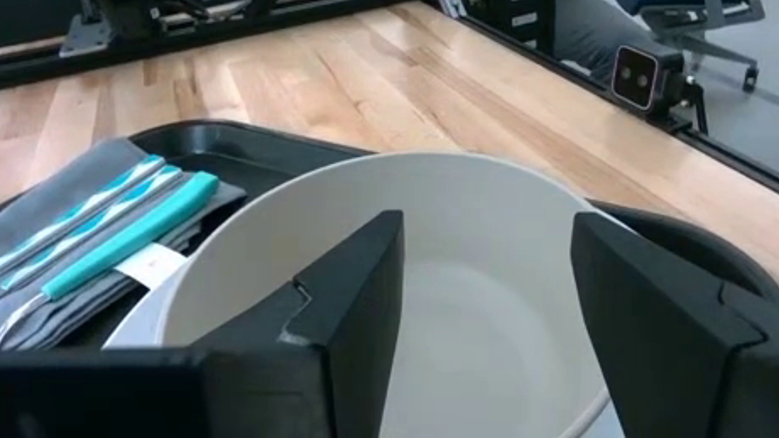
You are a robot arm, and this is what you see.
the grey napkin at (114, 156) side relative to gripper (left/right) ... Left.
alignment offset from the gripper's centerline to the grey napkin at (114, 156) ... 248 millimeters left, 92 millimeters down.
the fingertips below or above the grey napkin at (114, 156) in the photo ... Below.
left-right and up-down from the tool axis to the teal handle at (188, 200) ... 165 millimeters left, 95 millimeters down.
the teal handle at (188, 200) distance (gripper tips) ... 280 millimeters.
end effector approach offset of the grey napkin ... 270 millimeters.
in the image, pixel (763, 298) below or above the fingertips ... Below.
